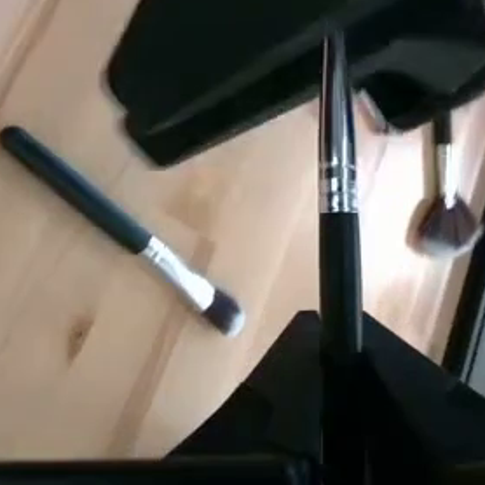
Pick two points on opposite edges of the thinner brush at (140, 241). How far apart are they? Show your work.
Actual size: about 14.5 cm
Endpoints: (5, 128), (241, 327)
Size in pixels = sqrt((241 - 5)^2 + (327 - 128)^2) = 309 px
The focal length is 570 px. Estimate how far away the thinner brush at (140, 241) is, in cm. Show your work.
Distance = focal length * actual size / size in pixels = 570 * 14.5 / 309 = 26.7 cm
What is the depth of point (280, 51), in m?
0.08
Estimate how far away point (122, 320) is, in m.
0.26
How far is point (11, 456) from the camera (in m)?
0.23
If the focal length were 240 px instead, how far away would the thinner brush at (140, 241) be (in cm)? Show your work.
Distance = focal length * actual size / size in pixels = 240 * 14.5 / 309 = 11.3 cm
